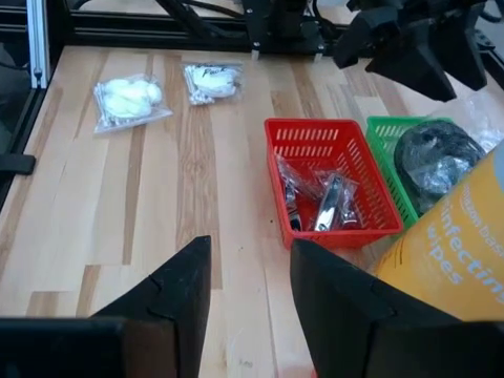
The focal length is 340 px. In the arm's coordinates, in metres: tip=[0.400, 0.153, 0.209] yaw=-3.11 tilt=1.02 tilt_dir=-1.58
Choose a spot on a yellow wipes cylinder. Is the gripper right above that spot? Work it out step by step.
Yellow wipes cylinder: pixel (468, 261)
Going straight down, the gripper lands at: (214, 375)
Error right in the picture ~ 0.147 m
Error up in the picture ~ 0.040 m
Picture right, in the arm's axes = (cos(yaw), sin(yaw)) = (cos(-3.11), sin(-3.11)) = (-1.000, -0.032)
Picture up, in the arm's axes = (-sin(yaw), cos(yaw)) = (0.032, -1.000)
Move = error right * picture right + error up * picture up = 0.147 * (-1.000, -0.032) + 0.040 * (0.032, -1.000) = (-0.146, -0.045) m
New position = tip + move = (0.400, 0.153) + (-0.146, -0.045) = (0.254, 0.108) m
Length of the move = sqrt((-0.146)**2 + (-0.045)**2) = 0.153 m
Lined up (within 0.02 m)? 0.153 >= 0.02, so no
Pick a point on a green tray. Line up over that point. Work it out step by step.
Green tray: pixel (387, 127)
Going straight down, the gripper lands at: (214, 375)
Error right in the picture ~ 0.206 m
Error up in the picture ~ 0.264 m
Picture right, in the arm's axes = (cos(yaw), sin(yaw)) = (cos(-3.11), sin(-3.11)) = (-1.000, -0.032)
Picture up, in the arm's axes = (-sin(yaw), cos(yaw)) = (0.032, -1.000)
Move = error right * picture right + error up * picture up = 0.206 * (-1.000, -0.032) + 0.264 * (0.032, -1.000) = (-0.198, -0.271) m
New position = tip + move = (0.400, 0.153) + (-0.198, -0.271) = (0.202, -0.118) m
Length of the move = sqrt((-0.198)**2 + (-0.271)**2) = 0.336 m
Lined up before moving (within 0.02 m)? 0.336 >= 0.02, so no
